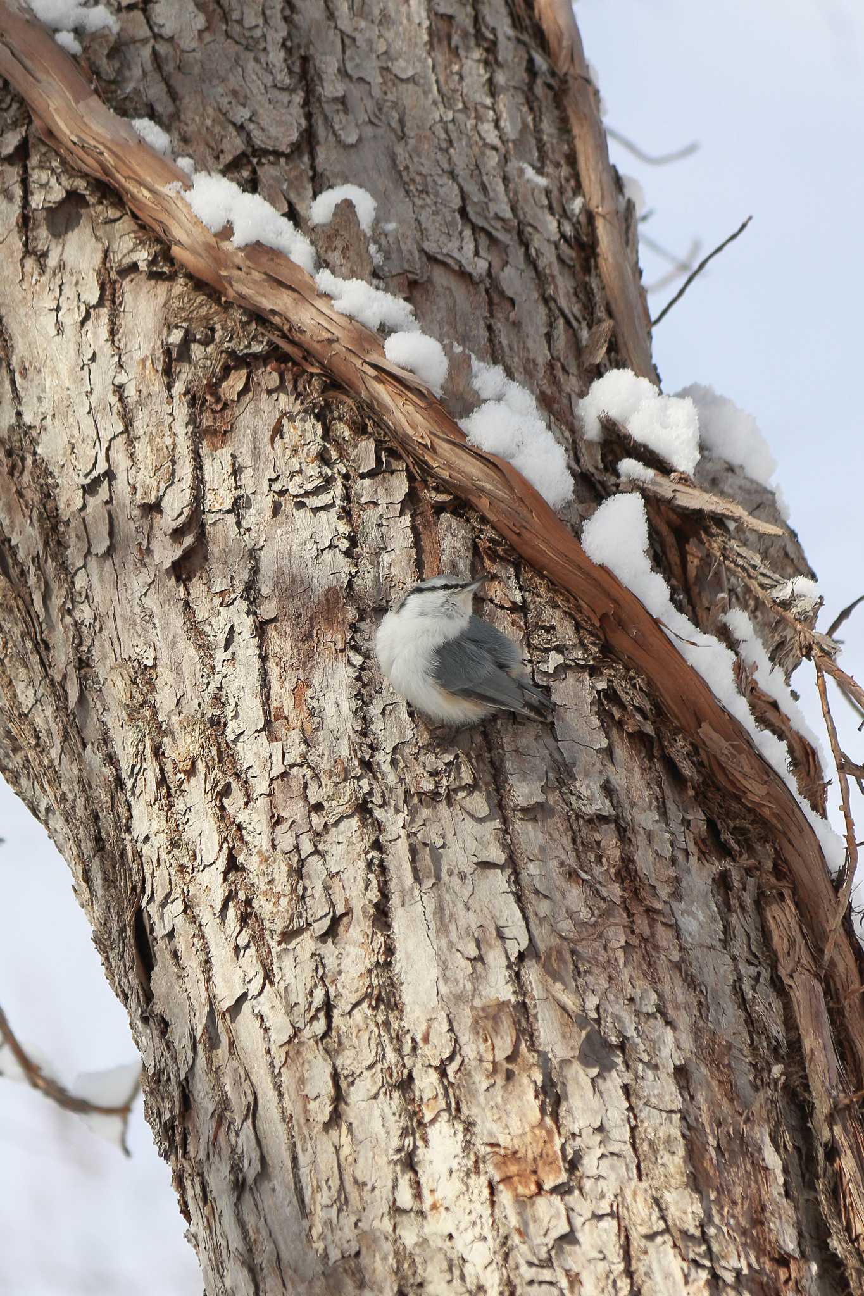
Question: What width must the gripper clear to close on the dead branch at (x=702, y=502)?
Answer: 1.3 centimetres

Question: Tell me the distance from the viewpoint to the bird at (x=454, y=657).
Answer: 80.1 centimetres

